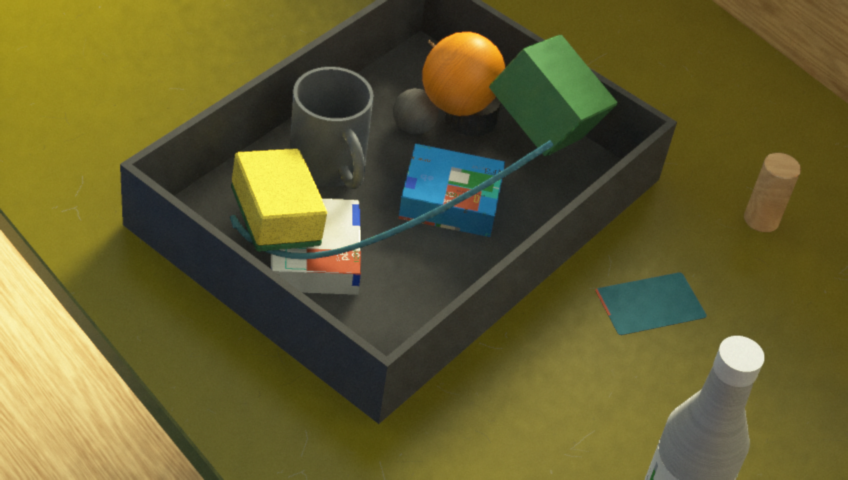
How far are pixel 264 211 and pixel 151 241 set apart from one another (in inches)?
4.76

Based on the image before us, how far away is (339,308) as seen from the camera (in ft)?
4.34

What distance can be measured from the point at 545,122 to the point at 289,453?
1.264 ft

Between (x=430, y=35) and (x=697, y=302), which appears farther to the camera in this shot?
(x=430, y=35)

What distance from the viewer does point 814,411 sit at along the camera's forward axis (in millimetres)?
1308

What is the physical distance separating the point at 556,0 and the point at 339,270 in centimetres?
48.0

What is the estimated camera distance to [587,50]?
5.230 feet

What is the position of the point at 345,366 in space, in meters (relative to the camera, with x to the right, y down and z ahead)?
(-0.062, 0.100, 1.236)

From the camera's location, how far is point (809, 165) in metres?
1.51

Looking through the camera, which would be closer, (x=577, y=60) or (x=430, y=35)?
(x=577, y=60)

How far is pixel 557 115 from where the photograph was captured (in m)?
1.38

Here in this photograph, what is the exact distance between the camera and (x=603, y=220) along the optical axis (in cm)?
141.2

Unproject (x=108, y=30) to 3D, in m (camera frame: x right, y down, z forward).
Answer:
(-0.310, -0.206, 1.533)

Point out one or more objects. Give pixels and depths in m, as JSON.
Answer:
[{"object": "block", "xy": [552, 94], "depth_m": 1.379}]

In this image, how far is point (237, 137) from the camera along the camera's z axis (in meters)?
1.42

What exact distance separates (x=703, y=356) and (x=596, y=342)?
9.3 cm

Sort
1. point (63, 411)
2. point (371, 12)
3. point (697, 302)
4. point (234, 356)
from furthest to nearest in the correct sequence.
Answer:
point (63, 411), point (371, 12), point (697, 302), point (234, 356)

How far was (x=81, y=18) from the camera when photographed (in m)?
1.54
